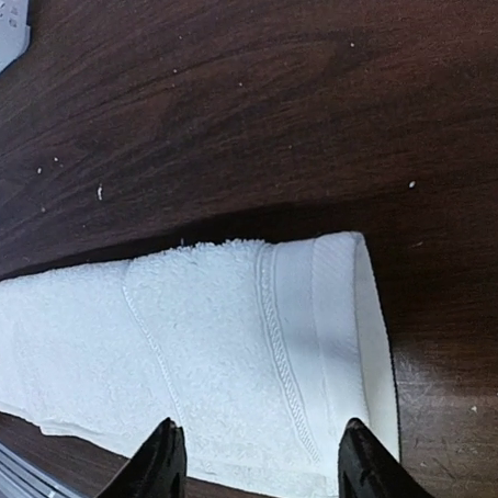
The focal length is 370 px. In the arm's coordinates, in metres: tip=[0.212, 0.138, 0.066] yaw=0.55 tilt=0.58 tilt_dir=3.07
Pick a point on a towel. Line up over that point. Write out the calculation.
Towel: at (252, 342)
Going straight down, the gripper lands at: (302, 391)
Offset right in the image ~ -0.018 m
Offset up in the image ~ 0.016 m
Image right, in the arm's axes = (cos(yaw), sin(yaw)) = (cos(0.55), sin(0.55)) = (0.853, 0.523)
Image up, in the arm's axes = (-sin(yaw), cos(yaw)) = (-0.523, 0.853)
Move = offset right * image right + offset up * image up = -0.018 * (0.853, 0.523) + 0.016 * (-0.523, 0.853) = (-0.024, 0.004) m
Target = tip + move = (0.212, 0.138) + (-0.024, 0.004) = (0.188, 0.142) m
Length of the move = sqrt((-0.024)**2 + 0.004**2) = 0.024 m
Already lined up (within 0.02 m)? 0.024 >= 0.02, so no
